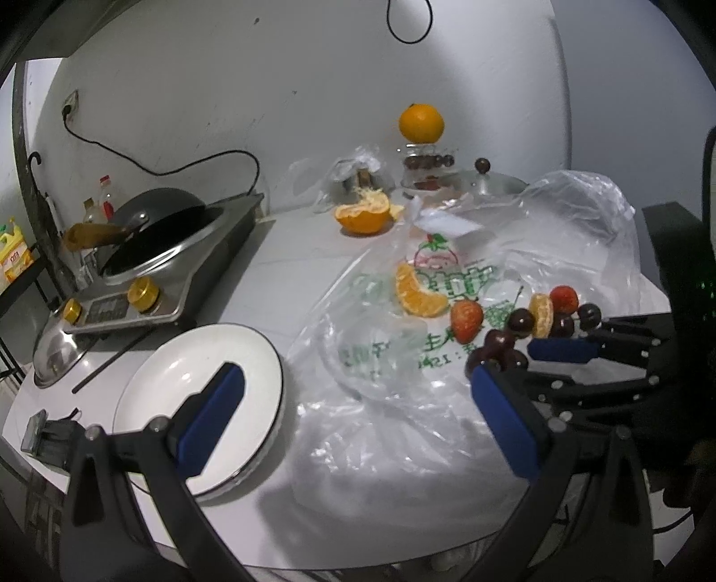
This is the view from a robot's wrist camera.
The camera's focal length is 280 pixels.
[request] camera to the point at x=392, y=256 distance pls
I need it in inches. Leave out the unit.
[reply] 10.7
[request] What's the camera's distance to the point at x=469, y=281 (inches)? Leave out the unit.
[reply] 11.8
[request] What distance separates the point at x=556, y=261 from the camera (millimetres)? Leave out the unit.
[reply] 244
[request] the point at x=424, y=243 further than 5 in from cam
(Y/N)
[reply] Y.
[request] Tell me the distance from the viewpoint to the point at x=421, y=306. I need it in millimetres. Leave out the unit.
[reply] 267
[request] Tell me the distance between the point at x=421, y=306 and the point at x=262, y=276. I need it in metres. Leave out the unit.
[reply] 0.248
